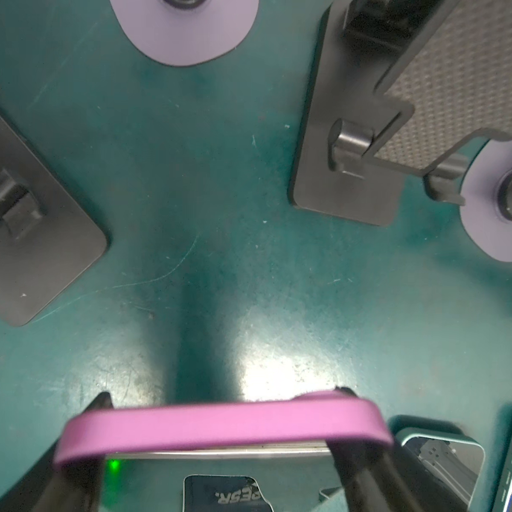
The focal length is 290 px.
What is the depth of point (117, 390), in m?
0.18
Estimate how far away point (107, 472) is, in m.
0.17
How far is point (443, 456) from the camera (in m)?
0.21
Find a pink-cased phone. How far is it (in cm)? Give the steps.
Location: (324, 414)
Edge pixels: (60, 436), (382, 416)
Size in pixels = √((382 − 60)² + (436 − 416)²) = 323 px
True size ≈ 6.8 cm
Depth = focal length × true size ÷ size in pixels = 290 × 6.8 ÷ 323 = 6.1 cm
